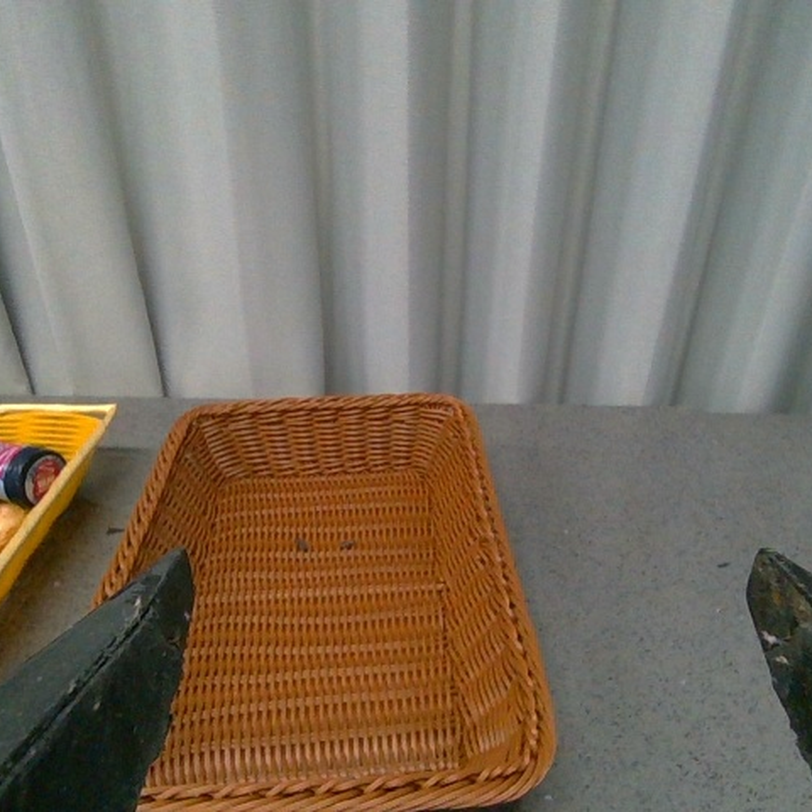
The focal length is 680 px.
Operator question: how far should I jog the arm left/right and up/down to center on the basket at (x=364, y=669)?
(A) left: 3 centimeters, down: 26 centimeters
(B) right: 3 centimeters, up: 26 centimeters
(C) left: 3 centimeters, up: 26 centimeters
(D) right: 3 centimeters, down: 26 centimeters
(A)
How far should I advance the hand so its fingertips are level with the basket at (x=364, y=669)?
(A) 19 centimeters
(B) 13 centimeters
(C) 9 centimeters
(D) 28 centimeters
(A)
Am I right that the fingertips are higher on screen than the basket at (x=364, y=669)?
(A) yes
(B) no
(A)
